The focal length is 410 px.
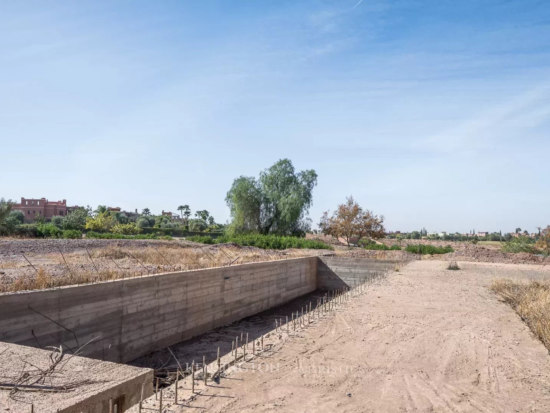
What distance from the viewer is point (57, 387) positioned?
4921 millimetres

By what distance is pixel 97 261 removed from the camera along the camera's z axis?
56.6 ft

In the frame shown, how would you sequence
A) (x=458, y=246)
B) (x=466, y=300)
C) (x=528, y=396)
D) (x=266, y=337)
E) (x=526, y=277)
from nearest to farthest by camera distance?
(x=528, y=396)
(x=266, y=337)
(x=466, y=300)
(x=526, y=277)
(x=458, y=246)

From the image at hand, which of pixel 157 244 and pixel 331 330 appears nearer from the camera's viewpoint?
pixel 331 330

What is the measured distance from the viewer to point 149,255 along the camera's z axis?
19.0 meters

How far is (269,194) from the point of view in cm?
3891

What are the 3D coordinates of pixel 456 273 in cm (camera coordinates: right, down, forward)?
(902, 335, 2024)

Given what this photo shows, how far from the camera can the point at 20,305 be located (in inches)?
315

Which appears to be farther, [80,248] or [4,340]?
[80,248]

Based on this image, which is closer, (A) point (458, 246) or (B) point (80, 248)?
(B) point (80, 248)

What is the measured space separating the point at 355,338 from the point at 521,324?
4.16 m

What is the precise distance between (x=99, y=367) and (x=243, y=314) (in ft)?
36.0

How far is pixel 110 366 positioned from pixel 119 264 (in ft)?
40.2

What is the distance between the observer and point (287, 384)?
5901 millimetres

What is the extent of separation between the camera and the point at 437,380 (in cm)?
617

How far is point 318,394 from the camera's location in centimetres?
556

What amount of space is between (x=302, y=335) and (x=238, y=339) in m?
5.04

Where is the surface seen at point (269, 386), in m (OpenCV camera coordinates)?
(-0.08, 2.55, 5.82)

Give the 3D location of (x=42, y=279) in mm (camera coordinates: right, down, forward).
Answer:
(-5114, 1607, 9030)

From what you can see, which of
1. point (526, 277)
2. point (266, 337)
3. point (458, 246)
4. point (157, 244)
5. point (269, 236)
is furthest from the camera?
point (458, 246)

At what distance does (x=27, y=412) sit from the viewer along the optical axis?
4214 millimetres

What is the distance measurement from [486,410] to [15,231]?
29.2 metres

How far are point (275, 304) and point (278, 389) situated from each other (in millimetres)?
14017
